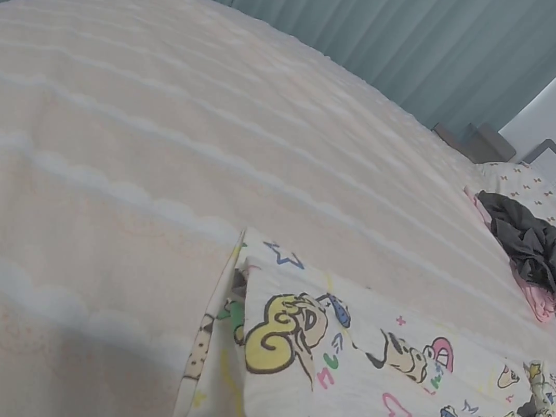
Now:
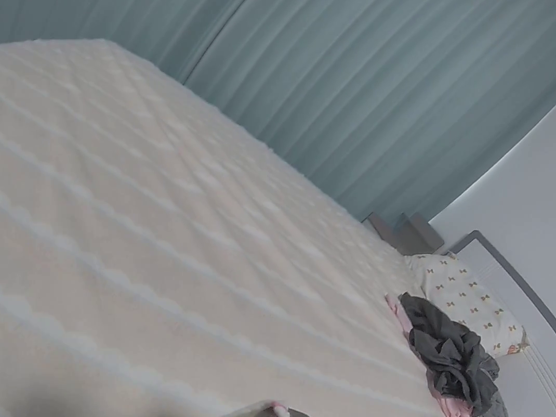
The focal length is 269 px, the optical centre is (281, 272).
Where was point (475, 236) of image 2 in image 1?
[548, 145]
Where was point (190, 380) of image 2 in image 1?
[311, 192]
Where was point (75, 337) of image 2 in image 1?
[204, 146]
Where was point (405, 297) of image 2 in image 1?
[482, 195]
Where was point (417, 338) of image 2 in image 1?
[499, 227]
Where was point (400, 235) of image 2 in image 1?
[470, 145]
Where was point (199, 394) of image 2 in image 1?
[322, 203]
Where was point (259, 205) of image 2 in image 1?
[333, 92]
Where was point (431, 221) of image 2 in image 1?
[501, 131]
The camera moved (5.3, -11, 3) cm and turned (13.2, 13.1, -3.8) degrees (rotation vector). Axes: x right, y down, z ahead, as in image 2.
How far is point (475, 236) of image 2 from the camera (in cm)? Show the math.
In image 1: (548, 145)
Lens distortion: too large to triangulate
Estimated depth ≈ 140.0 cm
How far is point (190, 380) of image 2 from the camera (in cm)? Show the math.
In image 1: (311, 192)
Lens distortion: too large to triangulate
Estimated depth ≈ 21.7 cm
